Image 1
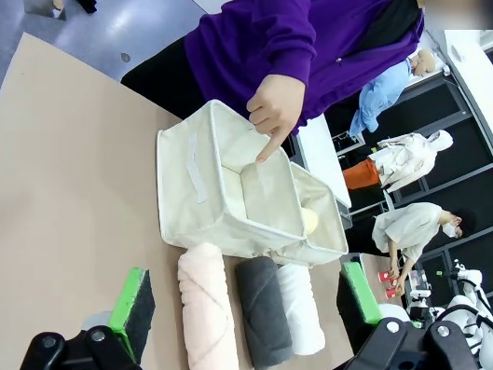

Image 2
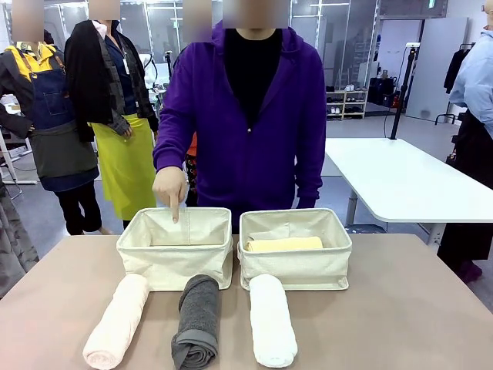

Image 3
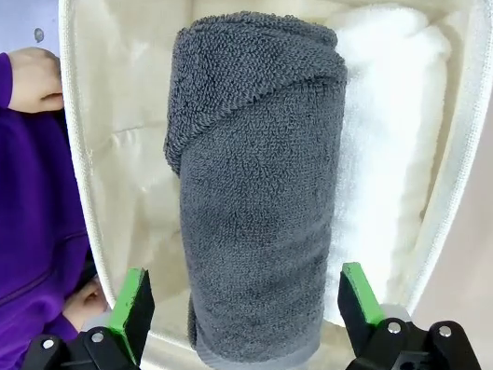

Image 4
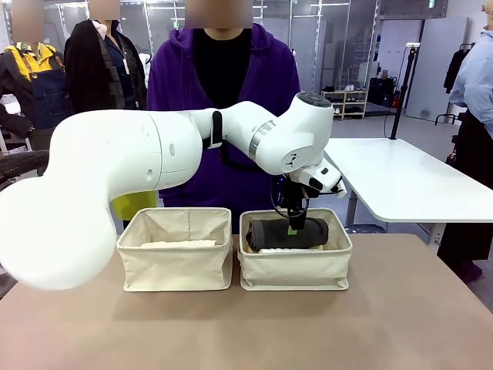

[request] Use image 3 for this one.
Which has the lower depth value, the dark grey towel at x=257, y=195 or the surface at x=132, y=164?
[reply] the dark grey towel at x=257, y=195
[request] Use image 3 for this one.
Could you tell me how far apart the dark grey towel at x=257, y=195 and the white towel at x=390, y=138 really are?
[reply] about 7.8 centimeters
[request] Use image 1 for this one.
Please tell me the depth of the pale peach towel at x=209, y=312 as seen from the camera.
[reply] about 46.3 centimeters
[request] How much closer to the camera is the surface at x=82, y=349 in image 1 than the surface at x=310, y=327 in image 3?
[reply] 9.1 centimeters
